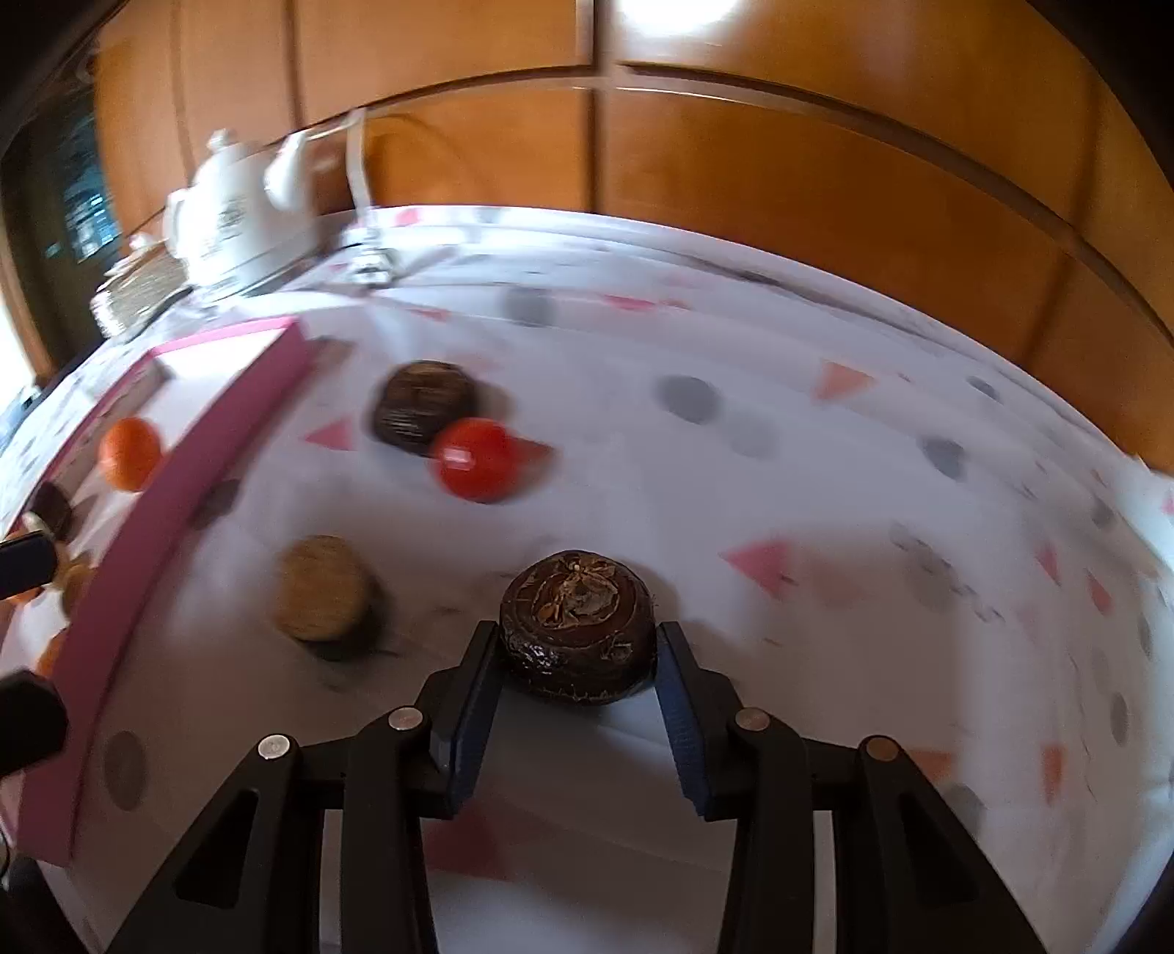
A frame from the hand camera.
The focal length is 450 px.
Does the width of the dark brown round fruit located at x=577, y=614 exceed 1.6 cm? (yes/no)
yes
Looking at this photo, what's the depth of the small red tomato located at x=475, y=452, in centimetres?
About 14 cm.
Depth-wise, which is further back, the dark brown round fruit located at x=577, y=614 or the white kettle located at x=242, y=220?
I'd go with the white kettle.
